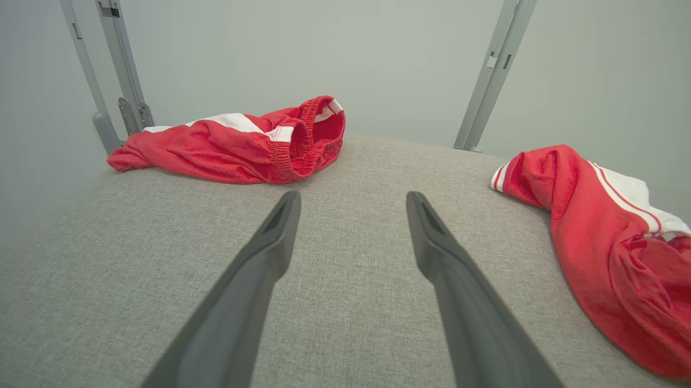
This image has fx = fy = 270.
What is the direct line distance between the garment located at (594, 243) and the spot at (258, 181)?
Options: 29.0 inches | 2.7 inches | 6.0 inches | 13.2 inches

13.2 inches

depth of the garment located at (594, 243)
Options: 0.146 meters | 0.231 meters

0.231 meters

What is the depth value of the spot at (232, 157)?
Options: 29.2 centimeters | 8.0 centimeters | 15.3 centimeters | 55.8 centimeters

29.2 centimeters

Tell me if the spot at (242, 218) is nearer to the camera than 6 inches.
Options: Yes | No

No

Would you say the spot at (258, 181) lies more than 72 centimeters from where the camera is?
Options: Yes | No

No

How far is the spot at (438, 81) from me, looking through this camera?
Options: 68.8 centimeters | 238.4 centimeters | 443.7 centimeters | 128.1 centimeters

68.8 centimeters

